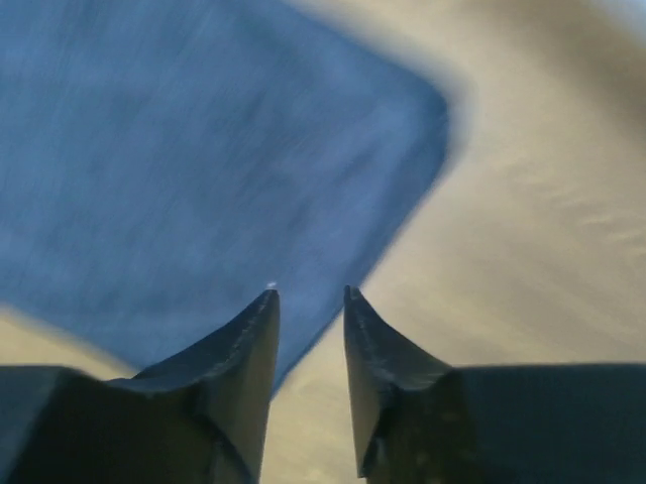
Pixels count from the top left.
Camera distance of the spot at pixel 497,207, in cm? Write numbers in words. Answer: Twenty-five centimetres.
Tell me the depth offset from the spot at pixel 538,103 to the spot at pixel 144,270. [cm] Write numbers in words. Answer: Four centimetres.
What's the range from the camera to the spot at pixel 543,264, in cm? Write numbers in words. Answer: Twenty-six centimetres.
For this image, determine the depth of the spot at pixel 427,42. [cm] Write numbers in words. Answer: Twenty-two centimetres.
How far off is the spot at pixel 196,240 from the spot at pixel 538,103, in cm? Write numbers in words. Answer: Twenty-three centimetres.
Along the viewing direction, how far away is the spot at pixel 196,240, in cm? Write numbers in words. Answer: Twenty-six centimetres.
